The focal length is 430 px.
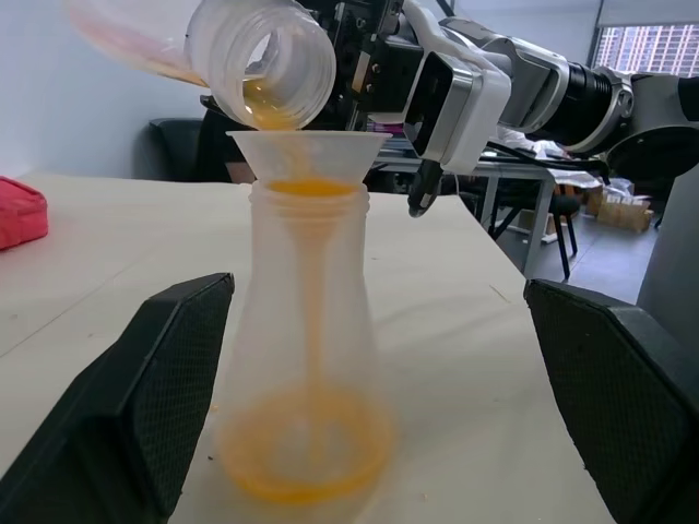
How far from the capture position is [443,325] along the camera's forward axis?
0.342 metres

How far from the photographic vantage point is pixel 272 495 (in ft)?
0.599

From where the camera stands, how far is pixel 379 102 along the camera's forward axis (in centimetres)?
19.2

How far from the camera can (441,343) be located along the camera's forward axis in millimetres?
316

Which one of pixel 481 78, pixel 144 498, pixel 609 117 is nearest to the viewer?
pixel 144 498

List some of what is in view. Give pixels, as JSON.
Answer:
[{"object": "clear funnel", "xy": [306, 154]}]

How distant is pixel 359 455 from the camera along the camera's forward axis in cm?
20.6

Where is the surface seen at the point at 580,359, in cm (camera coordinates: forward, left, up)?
(7.7, -4.2, -1.7)

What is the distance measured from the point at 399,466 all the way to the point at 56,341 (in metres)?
0.249

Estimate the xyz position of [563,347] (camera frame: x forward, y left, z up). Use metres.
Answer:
(0.084, -0.042, -0.016)

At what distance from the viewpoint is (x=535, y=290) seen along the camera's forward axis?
9.7 cm

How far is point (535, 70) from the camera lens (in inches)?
10.92

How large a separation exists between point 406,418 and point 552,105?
225mm

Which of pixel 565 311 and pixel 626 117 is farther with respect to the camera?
pixel 626 117

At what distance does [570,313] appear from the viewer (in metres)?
0.082

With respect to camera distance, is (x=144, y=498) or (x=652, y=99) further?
(x=652, y=99)

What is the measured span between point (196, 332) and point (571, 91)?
30.8cm

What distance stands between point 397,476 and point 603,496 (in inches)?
5.52
